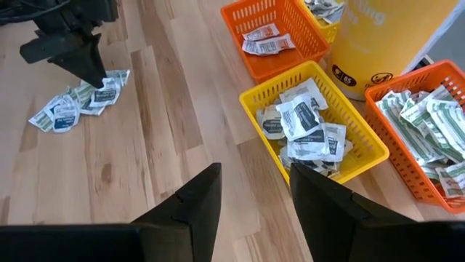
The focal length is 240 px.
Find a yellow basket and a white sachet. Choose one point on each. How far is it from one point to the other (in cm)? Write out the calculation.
Yellow basket: pixel (368, 153), depth ≈ 27.7 cm
White sachet: pixel (299, 116), depth ≈ 29.4 cm
Offset across the image ≈ 9.0 cm
Depth offset = 29.4 - 27.7 = 1.7 cm
Total distance = √(offset across the image² + depth offset²) = √(9.0² + 1.7²) = 9.2 cm
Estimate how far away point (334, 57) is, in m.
0.31
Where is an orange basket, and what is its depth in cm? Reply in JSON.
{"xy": [443, 73], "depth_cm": 28.7}
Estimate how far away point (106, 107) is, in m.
0.40
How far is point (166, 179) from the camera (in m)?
0.34
